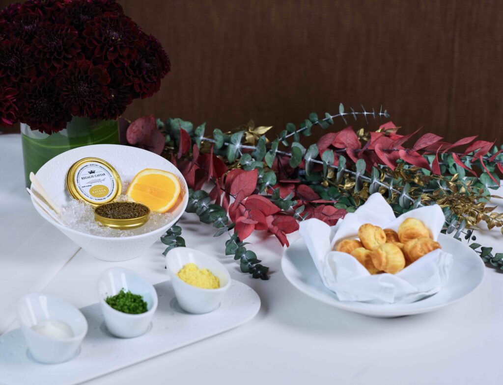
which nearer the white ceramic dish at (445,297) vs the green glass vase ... the white ceramic dish
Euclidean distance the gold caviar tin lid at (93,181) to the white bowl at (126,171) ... 5.5 centimeters
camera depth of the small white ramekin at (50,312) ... 79.5 centimeters
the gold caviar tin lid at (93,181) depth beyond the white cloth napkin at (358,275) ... 21.2 centimeters
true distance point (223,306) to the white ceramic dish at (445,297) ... 22.4 centimeters
